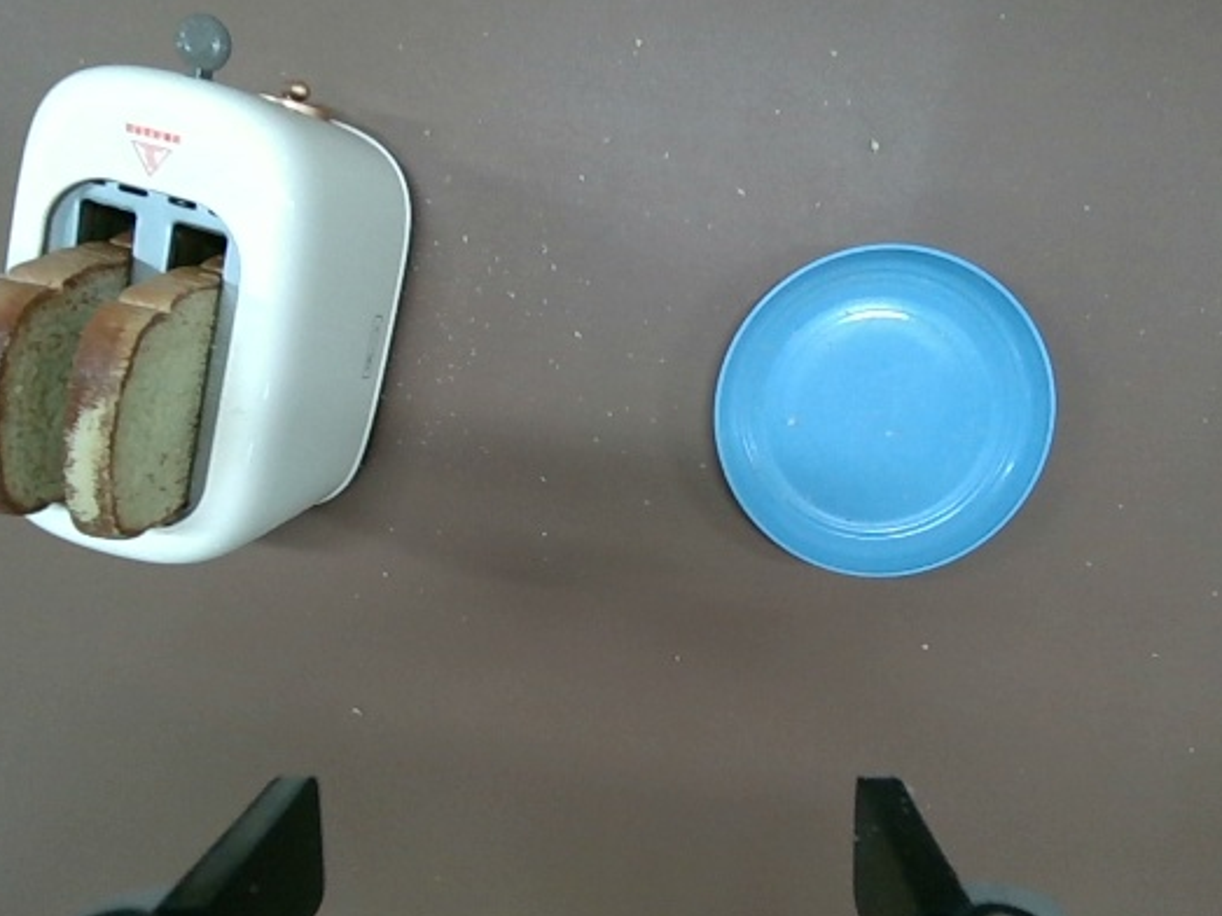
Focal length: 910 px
I'm wondering whether the blue plate @ (886, 386) is less wide than 10 centimetres. Return a boolean.
=> false
What is the direct line distance between the blue plate @ (886, 386) and the slice @ (19, 325)?
=> 43.1 centimetres
